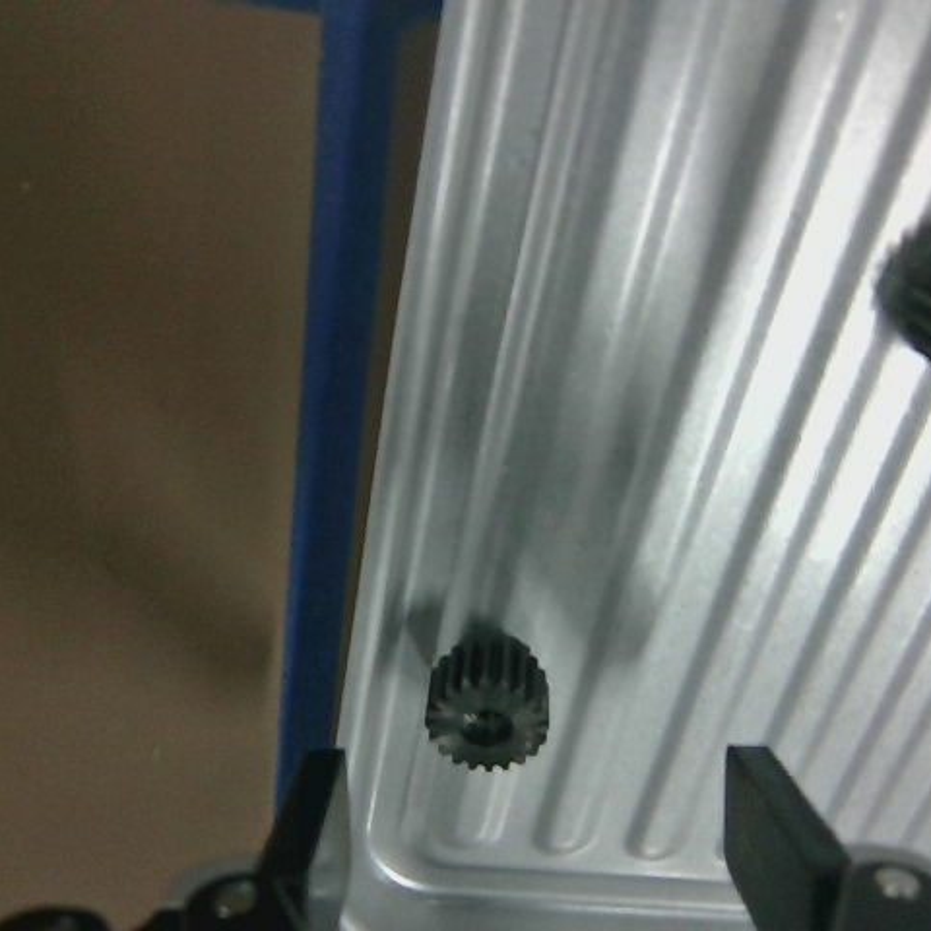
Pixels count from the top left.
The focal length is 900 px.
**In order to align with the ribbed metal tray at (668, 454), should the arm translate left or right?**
I'd say right.

